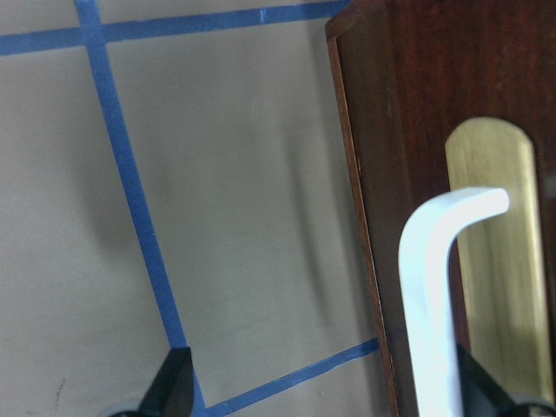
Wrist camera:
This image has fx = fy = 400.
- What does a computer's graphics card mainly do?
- It processes and renders images for display on a screen.
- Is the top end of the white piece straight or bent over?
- Its top end is bent over to the right.
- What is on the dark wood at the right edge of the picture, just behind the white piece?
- A brass-coloured plate
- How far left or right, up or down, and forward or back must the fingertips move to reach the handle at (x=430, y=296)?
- 0.036 meters to the right, 0.033 meters up, 0.027 meters back.
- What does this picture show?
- A close-up of a white hook-shaped handle on dark brown wood with a brass-coloured plate, beside a pale surface crossed by blue lines, with dark gripper parts at the bottom.
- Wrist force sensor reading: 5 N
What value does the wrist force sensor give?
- 5 N
